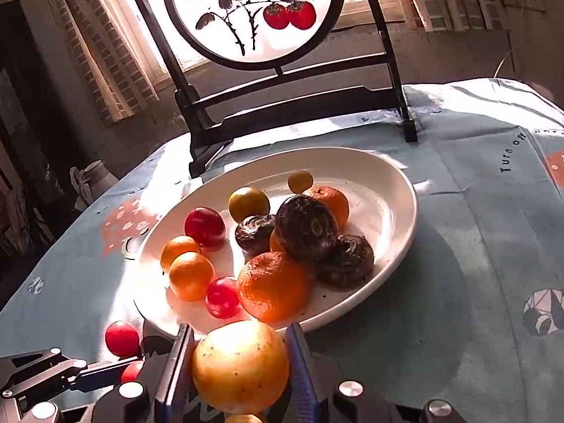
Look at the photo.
### Distance of the orange located at (275,286) relative to the dark brown round fruit located at (252,234)? [m]
It's about 0.077 m.

### What's the minimum gripper opening that fits around the orange located at (275,286)? [m]
It measures about 0.046 m.

### In the real world, how wide is the dark wrinkled fruit located at (305,228)? [m]
My estimate is 0.042 m.

### The dark brown round fruit located at (252,234) — depth? [m]
The dark brown round fruit located at (252,234) sits about 0.247 m away.

